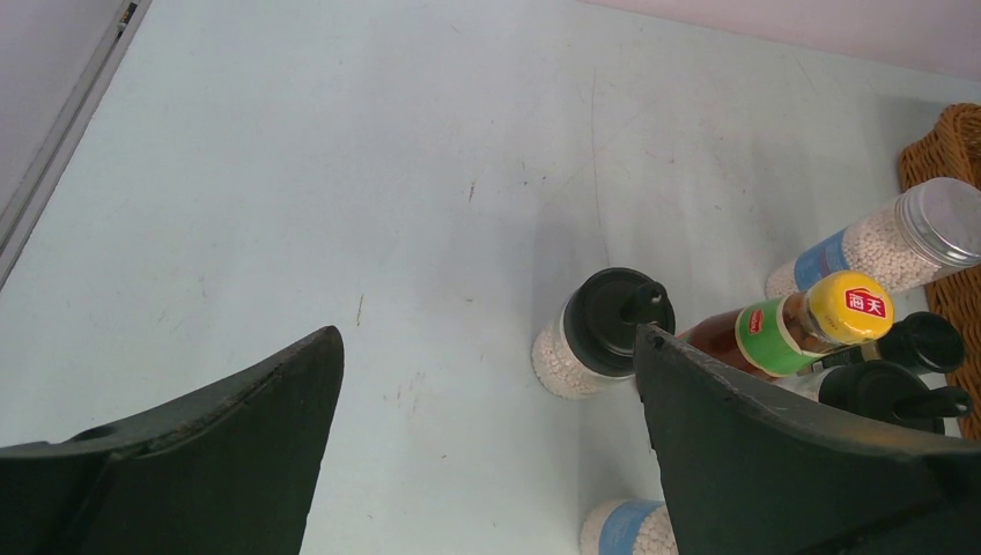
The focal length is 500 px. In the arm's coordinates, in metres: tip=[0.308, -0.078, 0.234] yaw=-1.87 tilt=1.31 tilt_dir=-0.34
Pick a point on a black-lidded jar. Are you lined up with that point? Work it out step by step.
Black-lidded jar: at (583, 343)
Going straight down, the gripper lands at: (442, 435)
Gap right in the image ~ 0.072 m
Gap up in the image ~ 0.038 m
Image right, in the arm's axes = (cos(yaw), sin(yaw)) = (cos(-1.87), sin(-1.87)) = (-0.295, -0.956)
Image up, in the arm's axes = (-sin(yaw), cos(yaw)) = (0.956, -0.295)
Move = gap right * image right + gap up * image up = 0.072 * (-0.295, -0.956) + 0.038 * (0.956, -0.295) = (0.015, -0.080) m
Goal = tip + move = (0.308, -0.078) + (0.015, -0.080) = (0.323, -0.158) m
Distance to move = sqrt(0.015**2 + (-0.080)**2) = 0.081 m
Lined up (within 0.02 m)? 0.081 >= 0.02, so no
